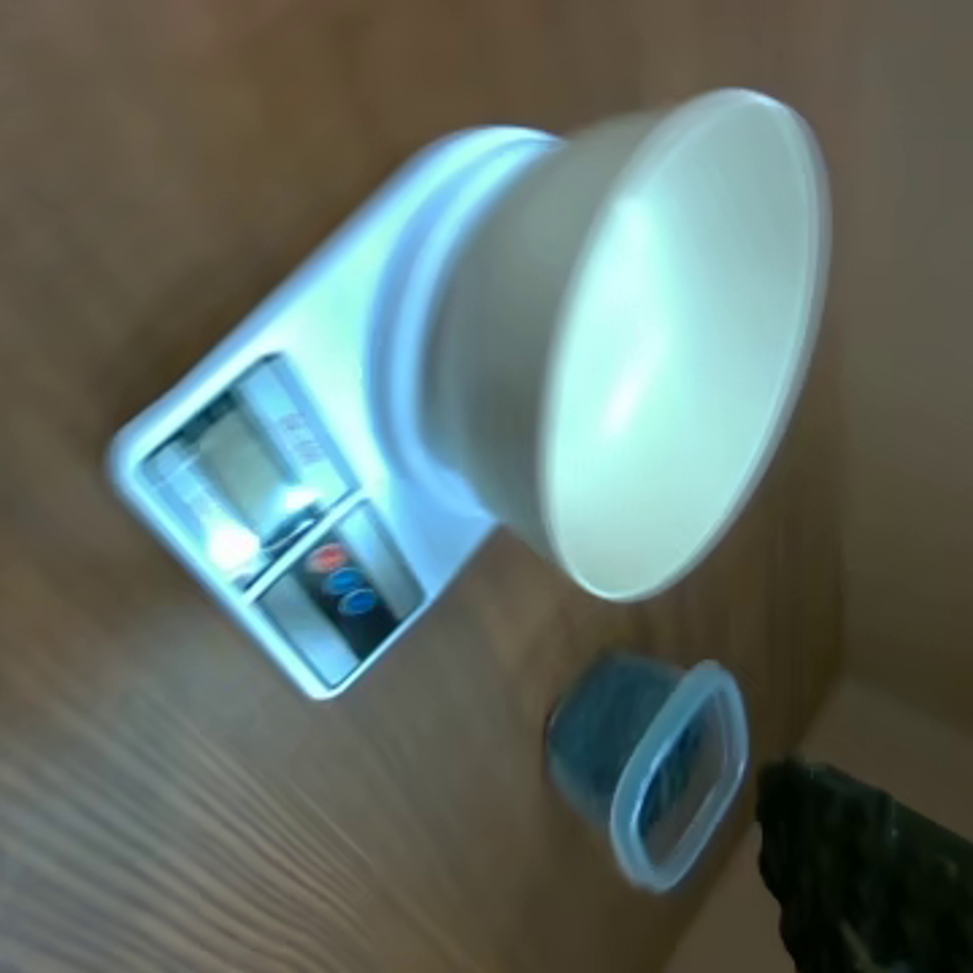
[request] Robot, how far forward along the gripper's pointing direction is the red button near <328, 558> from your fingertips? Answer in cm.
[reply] 20.7 centimetres
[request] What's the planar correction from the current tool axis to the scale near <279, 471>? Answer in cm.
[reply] 3.1 centimetres to the left / 5.1 centimetres down
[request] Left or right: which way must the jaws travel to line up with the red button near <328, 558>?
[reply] left
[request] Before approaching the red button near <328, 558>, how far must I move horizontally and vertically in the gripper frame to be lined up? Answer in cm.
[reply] 1.7 centimetres to the left / 9.2 centimetres down
